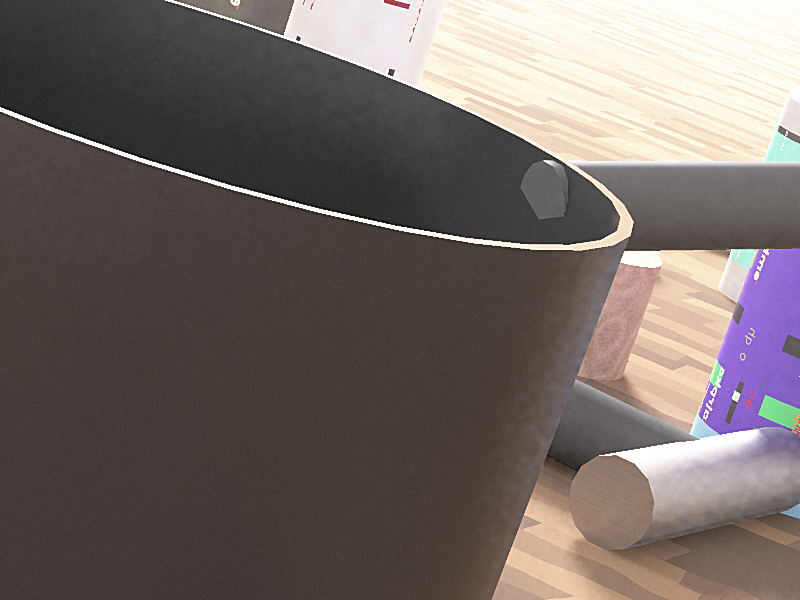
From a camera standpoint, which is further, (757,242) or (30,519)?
(757,242)

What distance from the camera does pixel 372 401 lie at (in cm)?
51.5

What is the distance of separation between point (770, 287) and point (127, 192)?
38.9 centimetres

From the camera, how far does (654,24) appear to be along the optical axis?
2.10m

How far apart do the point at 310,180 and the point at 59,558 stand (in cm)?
19.6

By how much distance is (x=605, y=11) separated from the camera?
2.07m

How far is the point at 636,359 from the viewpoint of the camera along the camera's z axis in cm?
98.2

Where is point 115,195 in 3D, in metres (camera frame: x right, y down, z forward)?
(-0.052, -0.019, 0.490)

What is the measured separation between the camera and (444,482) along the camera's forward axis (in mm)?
537

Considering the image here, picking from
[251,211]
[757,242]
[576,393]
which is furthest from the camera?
[576,393]

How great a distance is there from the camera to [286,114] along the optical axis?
0.68 m

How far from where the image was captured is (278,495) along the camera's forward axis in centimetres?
51.4

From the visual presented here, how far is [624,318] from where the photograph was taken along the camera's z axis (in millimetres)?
930

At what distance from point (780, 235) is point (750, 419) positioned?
0.628ft

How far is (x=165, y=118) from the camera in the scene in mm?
684

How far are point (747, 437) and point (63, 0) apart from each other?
0.26 m

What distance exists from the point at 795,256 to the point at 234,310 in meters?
0.37

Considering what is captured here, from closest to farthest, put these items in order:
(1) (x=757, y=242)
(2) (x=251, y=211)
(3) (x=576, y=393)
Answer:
(2) (x=251, y=211)
(1) (x=757, y=242)
(3) (x=576, y=393)

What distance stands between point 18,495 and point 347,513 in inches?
2.54

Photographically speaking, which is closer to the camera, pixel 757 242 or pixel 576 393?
pixel 757 242

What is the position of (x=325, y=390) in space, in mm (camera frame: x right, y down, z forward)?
(-14, 17, 509)

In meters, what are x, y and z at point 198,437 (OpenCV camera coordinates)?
(-0.038, 0.026, 0.505)
